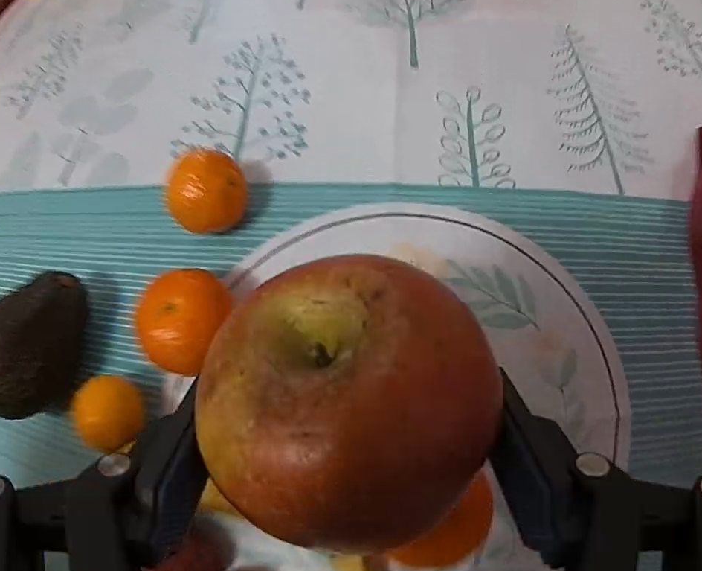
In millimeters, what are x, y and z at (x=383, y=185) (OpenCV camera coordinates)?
(16, -49, 222)

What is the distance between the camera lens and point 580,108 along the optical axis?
229mm

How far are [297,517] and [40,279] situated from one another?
181 mm

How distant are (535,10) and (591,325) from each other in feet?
0.77

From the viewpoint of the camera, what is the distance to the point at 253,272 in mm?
212

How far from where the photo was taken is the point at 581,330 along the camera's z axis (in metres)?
0.18

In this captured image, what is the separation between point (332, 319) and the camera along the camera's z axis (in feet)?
0.28

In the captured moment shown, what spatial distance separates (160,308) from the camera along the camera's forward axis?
0.17m

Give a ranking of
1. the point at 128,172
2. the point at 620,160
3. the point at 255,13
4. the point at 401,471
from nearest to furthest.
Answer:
the point at 401,471
the point at 620,160
the point at 128,172
the point at 255,13

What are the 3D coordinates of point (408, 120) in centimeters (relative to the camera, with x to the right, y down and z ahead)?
(3.2, -9.0, 23.7)

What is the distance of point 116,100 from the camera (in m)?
0.28

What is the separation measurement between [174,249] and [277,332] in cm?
15.7

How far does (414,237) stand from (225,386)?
0.14 meters

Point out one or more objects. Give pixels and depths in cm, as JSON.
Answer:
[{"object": "apple", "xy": [348, 400], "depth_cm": 7.5}, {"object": "worktop", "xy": [424, 39], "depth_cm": 26.3}]

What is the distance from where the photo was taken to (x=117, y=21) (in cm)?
32.8

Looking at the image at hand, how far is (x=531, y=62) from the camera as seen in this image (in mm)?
247

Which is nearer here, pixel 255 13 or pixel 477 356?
pixel 477 356

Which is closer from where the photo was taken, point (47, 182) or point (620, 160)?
point (620, 160)
